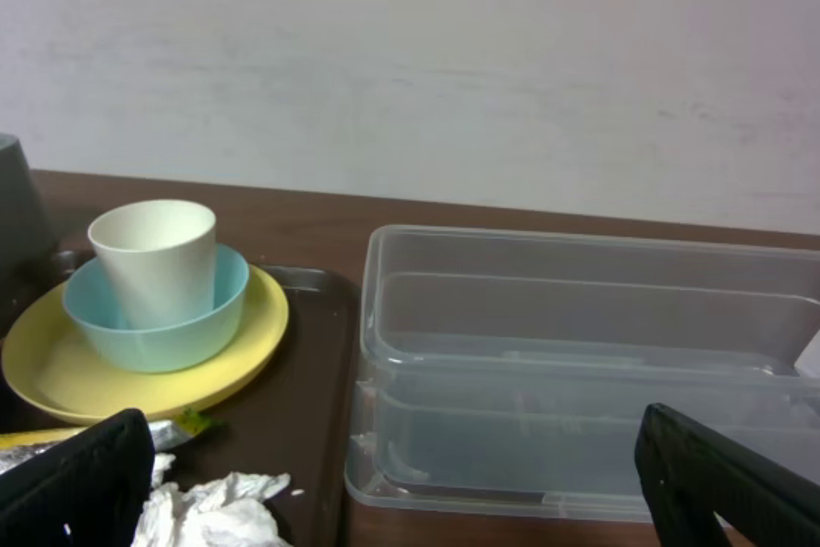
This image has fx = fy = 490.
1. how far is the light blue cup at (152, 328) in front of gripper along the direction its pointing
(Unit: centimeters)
20.7cm
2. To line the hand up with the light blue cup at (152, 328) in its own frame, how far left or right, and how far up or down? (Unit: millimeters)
left by 155mm; down by 98mm
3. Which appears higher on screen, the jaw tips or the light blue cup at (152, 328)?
the light blue cup at (152, 328)
